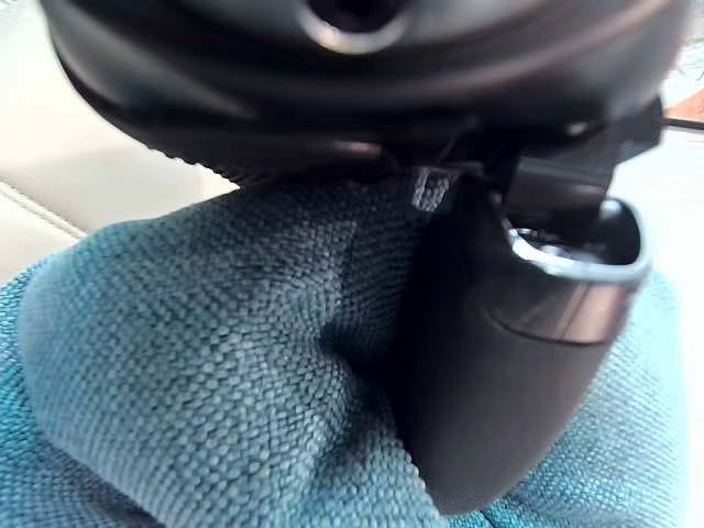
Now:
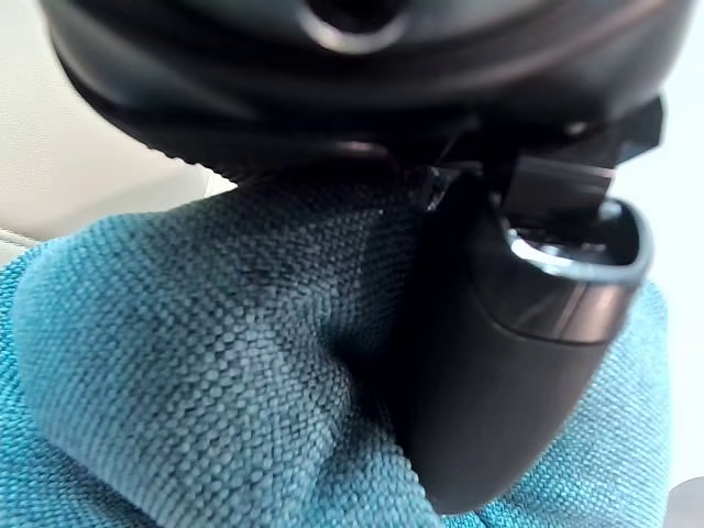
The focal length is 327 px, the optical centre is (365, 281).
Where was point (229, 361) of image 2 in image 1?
moved
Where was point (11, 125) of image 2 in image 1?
[127, 166]
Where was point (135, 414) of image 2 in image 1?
moved
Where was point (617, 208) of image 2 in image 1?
on the gripper
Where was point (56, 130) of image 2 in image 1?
[157, 174]
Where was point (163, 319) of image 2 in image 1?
moved
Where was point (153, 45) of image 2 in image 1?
on the gripper
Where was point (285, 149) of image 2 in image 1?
on the gripper
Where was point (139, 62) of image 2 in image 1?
on the gripper
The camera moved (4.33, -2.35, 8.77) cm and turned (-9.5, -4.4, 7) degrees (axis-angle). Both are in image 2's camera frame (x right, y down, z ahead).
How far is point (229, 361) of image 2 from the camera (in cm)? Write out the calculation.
Same point in image 1: it moved, so can't triangulate
Depth: about 5.1 cm
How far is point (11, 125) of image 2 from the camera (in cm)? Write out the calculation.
Same point in image 1: (127, 166)
Lens distortion: too large to triangulate
Depth: about 25.4 cm
